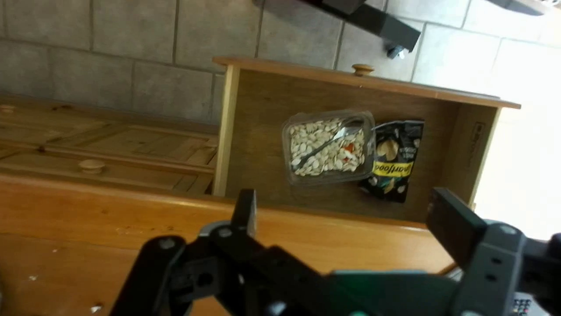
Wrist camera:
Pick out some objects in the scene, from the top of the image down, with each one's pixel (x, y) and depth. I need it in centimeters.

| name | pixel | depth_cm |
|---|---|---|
| wooden drawer | [19, 124] | 90.7 |
| metal spoon | [349, 127] | 65.3 |
| wooden cabinet | [50, 139] | 81.0 |
| black snack bag | [398, 142] | 67.0 |
| wooden drawer | [143, 142] | 94.1 |
| clear plastic container | [364, 170] | 66.9 |
| wooden drawer | [112, 172] | 64.8 |

